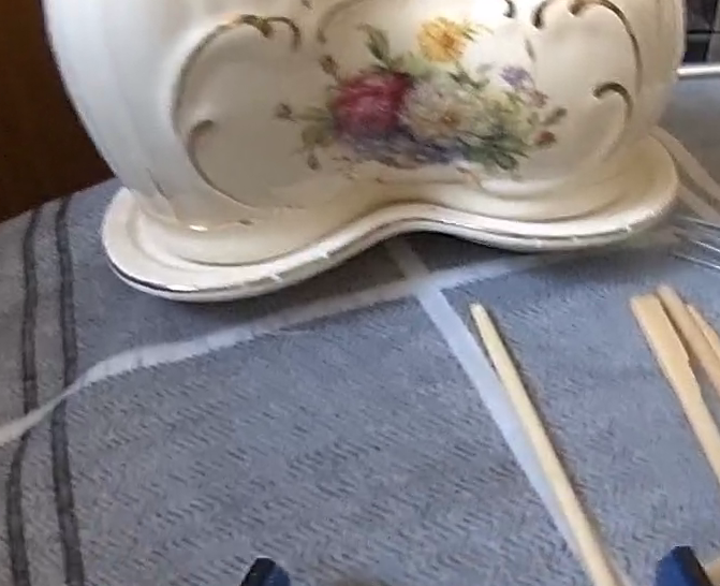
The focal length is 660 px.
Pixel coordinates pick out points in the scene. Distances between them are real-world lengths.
| Euclidean distance point [224, 585] to point [388, 421] | 5.8 centimeters. |
| Euclidean distance point [395, 70] to point [540, 278] | 8.3 centimeters. |
| Euclidean distance point [232, 356] to point [680, 457] | 12.5 centimeters. |
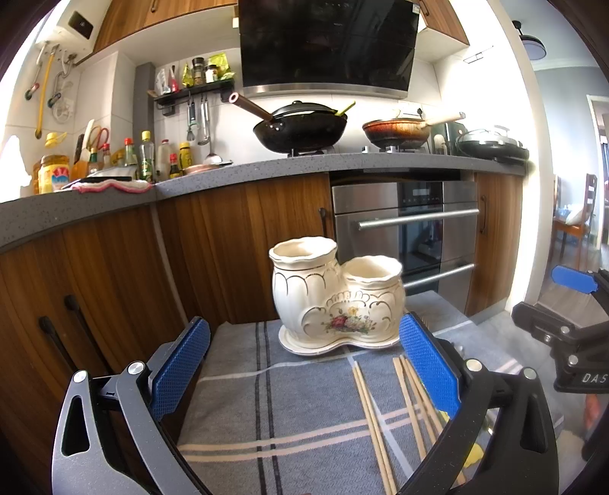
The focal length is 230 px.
| Euclidean distance point [488, 331] to point [102, 230] | 146.7 centimeters. |
| Euclidean distance point [208, 68] to point [130, 329] | 109.3 centimeters. |
| Euclidean distance point [353, 427] to point [294, 434] | 6.1 centimeters. |
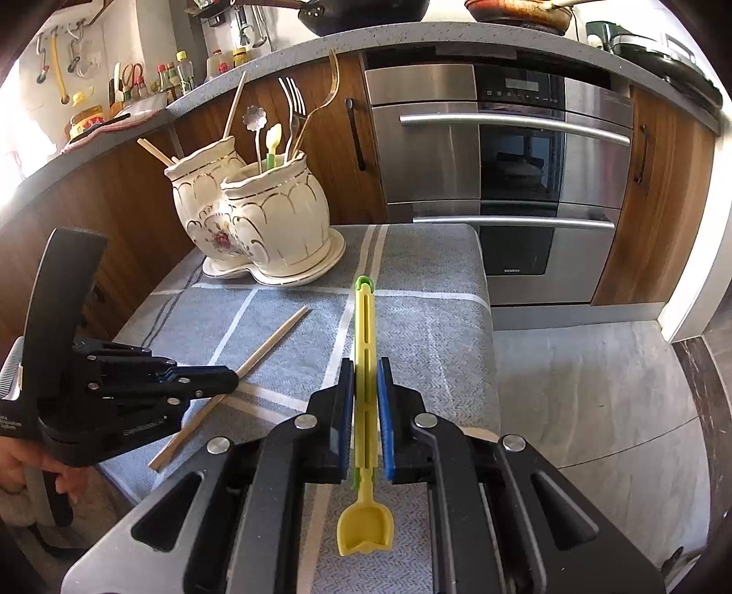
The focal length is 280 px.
| Euclidean distance point [509, 200] to point [277, 332] | 54.0 centimeters. |
| Euclidean distance point [246, 427] to point [379, 156] | 51.5 centimeters. |
| Euclidean distance point [326, 241] to point [352, 491] | 21.3 centimeters. |
